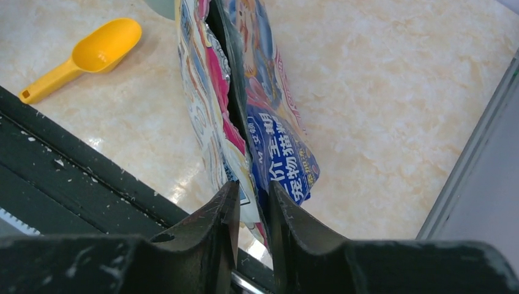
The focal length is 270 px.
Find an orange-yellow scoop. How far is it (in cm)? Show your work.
Location: (101, 49)
Opposite edges: (26, 103), (139, 25)
Size in pixels = sqrt((139 - 26)^2 + (103 - 25)^2) = 137 px
Physical size: about 22.5 cm
Distance from the camera = focal length * physical size / size in pixels = 270 * 22.5 / 137 = 44.3 cm
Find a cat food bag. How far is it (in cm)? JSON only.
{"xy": [242, 113], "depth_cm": 16.0}
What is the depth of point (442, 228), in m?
0.495
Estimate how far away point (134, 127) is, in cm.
46.1
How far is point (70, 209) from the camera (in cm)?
43.4
